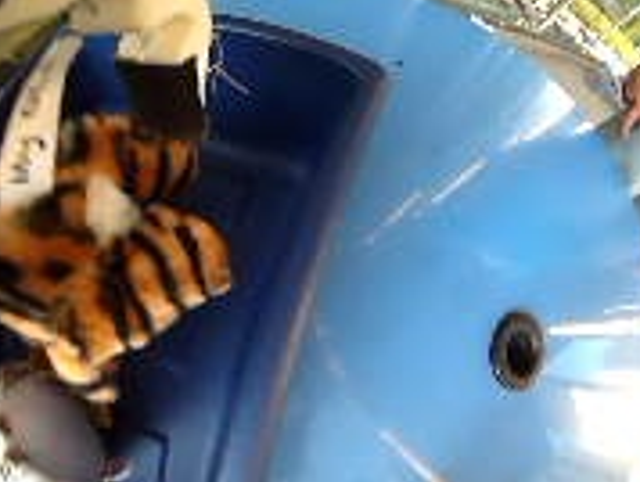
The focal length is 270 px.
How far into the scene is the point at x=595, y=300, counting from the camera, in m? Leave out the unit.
0.222
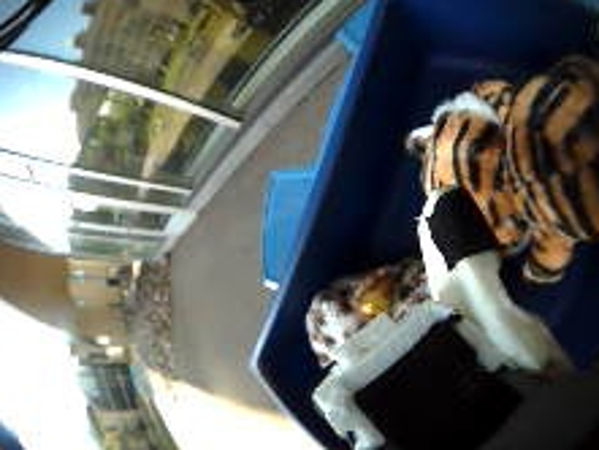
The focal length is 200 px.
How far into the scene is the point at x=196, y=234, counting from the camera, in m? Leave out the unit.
2.665
